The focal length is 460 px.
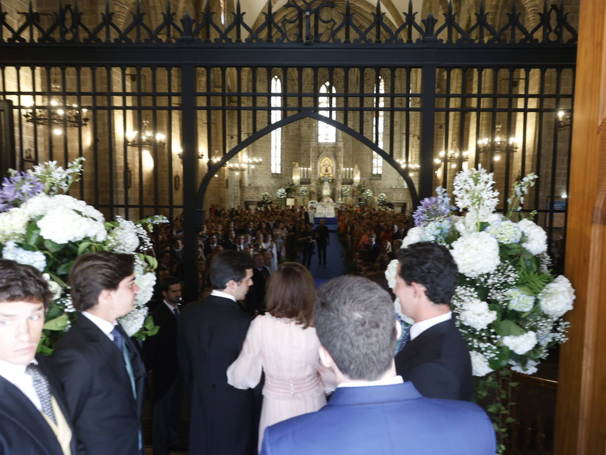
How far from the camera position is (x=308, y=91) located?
26.2 metres

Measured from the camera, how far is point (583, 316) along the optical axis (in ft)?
7.17

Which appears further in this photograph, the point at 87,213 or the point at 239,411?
the point at 239,411

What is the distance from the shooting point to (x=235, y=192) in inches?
967

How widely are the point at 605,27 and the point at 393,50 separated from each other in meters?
2.07

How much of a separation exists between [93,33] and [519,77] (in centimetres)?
911

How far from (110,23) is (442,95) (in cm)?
294

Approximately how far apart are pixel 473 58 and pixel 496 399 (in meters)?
2.75

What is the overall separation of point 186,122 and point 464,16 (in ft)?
42.5

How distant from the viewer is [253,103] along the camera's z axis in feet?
13.7

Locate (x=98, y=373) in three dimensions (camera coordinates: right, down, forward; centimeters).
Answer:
(-86, 62, 195)

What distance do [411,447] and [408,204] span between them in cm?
2561

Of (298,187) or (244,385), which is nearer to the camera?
(244,385)

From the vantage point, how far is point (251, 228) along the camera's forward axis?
11602 millimetres

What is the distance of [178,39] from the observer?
158 inches

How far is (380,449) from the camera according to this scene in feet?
3.44

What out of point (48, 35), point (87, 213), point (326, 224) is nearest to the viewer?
point (87, 213)

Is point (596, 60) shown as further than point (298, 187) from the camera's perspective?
No

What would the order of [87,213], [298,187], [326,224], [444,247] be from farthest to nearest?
[298,187] > [326,224] > [87,213] > [444,247]

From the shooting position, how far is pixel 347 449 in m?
1.04

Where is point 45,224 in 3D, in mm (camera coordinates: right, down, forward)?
(-1230, -13, 2216)

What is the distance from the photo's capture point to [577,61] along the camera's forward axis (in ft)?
7.49

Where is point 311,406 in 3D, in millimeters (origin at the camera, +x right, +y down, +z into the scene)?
(46, 956, 2435)
